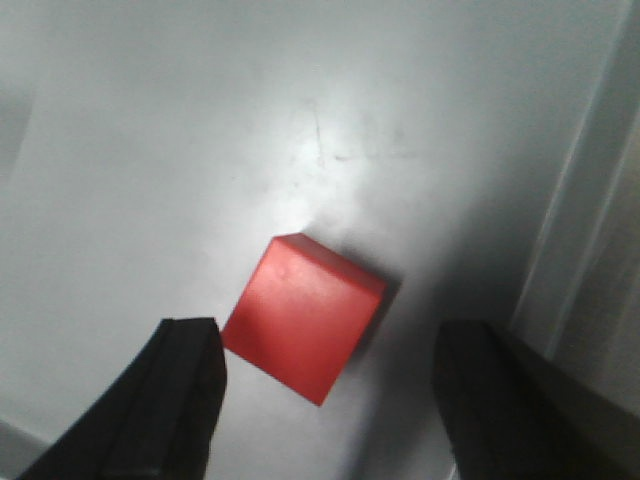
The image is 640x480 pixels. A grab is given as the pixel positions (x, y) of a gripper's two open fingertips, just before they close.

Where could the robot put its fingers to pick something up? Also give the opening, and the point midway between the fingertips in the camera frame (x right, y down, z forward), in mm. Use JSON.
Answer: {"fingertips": [[238, 254], [393, 339]], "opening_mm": 57, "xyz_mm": [-3, 25, 161]}

